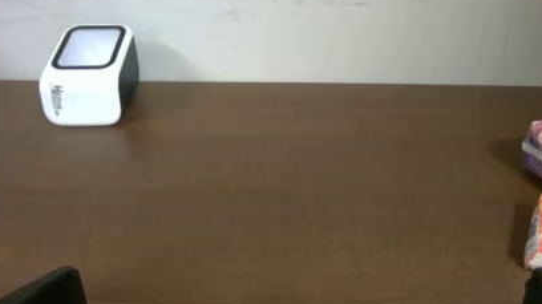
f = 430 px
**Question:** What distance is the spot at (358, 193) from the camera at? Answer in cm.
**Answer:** 41

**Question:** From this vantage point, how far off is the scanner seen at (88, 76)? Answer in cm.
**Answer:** 50

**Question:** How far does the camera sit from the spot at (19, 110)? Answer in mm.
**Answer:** 571

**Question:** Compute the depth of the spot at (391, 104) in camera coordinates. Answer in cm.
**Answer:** 57

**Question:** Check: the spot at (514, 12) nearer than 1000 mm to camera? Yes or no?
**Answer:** Yes.

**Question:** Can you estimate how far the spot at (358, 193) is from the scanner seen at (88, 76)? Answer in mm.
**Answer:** 332

